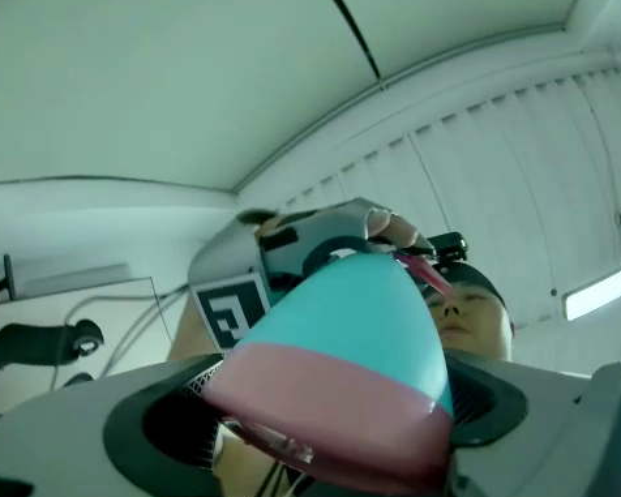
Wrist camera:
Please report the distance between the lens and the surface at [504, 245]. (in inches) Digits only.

44.6

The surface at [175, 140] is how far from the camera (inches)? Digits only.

44.6

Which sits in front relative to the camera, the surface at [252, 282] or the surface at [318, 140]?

surface at [252, 282]

